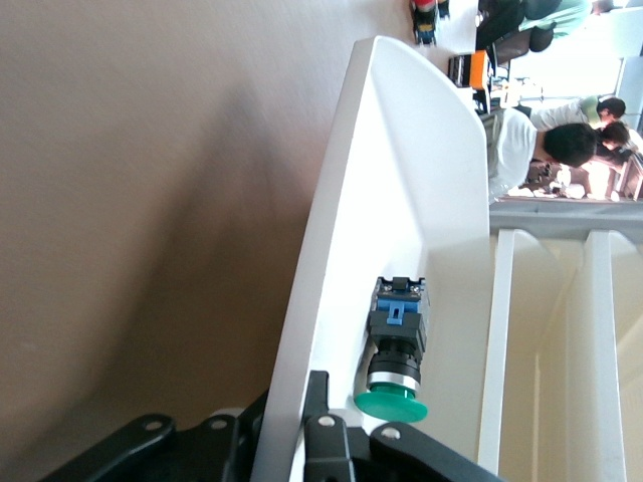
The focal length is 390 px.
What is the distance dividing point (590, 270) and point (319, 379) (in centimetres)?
30.1

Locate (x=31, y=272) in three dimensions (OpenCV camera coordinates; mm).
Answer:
(-105, 10, 139)

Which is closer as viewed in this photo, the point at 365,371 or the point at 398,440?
the point at 398,440

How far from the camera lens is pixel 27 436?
0.470ft

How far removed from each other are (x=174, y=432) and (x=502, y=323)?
257mm

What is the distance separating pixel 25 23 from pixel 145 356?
0.465 feet

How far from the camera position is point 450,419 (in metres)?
0.28

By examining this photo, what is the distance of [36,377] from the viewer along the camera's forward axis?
0.14 metres

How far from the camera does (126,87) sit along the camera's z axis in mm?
166

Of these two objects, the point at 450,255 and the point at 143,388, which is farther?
the point at 450,255

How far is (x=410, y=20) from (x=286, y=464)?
0.61 metres

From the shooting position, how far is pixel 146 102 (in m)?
0.18

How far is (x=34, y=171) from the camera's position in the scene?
137 mm

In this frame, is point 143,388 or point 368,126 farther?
point 368,126

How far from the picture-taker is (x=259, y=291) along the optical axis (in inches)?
10.69

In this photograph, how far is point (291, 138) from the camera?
29.2cm

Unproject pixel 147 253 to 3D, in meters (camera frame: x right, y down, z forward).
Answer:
(-0.084, 0.004, 0.184)
